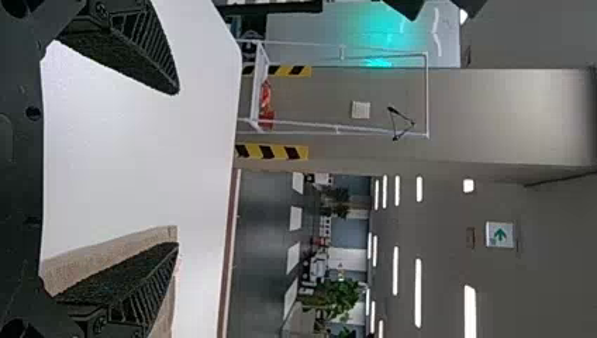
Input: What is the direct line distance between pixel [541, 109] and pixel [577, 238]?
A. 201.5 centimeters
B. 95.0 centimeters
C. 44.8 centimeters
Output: B
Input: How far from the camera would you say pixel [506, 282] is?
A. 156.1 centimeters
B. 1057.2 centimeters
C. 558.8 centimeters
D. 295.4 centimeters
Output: D
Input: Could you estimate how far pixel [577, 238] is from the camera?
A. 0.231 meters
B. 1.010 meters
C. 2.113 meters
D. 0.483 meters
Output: C
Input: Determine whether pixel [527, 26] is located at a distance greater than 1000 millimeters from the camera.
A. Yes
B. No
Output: A
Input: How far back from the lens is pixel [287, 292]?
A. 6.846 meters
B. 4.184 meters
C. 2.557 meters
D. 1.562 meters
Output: A
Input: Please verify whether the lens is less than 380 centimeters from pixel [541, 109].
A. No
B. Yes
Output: B
